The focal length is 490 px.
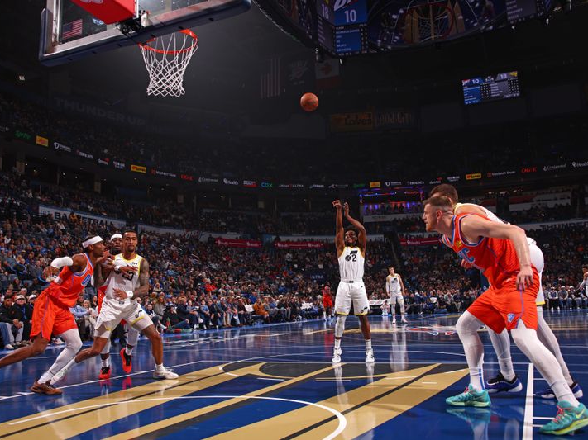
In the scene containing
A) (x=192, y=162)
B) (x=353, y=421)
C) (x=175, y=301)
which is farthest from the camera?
(x=192, y=162)

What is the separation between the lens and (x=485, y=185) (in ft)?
138

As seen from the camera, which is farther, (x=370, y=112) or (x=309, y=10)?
(x=370, y=112)

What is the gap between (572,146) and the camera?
41.3 meters

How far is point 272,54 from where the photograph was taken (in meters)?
36.4

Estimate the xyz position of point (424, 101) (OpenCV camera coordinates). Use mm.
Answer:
(11812, -10767, 44518)

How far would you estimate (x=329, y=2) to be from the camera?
809 inches

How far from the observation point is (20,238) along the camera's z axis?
19.8 metres

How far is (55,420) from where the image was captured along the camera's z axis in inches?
174

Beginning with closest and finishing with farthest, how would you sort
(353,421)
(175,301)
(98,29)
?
(353,421) → (98,29) → (175,301)

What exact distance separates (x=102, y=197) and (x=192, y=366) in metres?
29.6

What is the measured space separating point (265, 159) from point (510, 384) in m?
40.7

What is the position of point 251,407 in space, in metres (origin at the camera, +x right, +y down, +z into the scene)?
(-0.40, 1.80, 4.71)

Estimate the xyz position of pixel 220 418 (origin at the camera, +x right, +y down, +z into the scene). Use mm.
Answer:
(-647, 1745, 4322)

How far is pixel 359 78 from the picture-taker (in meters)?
42.2

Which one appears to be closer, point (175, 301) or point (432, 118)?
point (175, 301)

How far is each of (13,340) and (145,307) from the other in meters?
4.16

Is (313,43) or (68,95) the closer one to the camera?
(313,43)

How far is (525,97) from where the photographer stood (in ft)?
137

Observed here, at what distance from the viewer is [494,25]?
1953 centimetres

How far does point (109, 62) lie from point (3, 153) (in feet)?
30.4

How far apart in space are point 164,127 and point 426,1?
83.1 ft

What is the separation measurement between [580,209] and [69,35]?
4072 centimetres
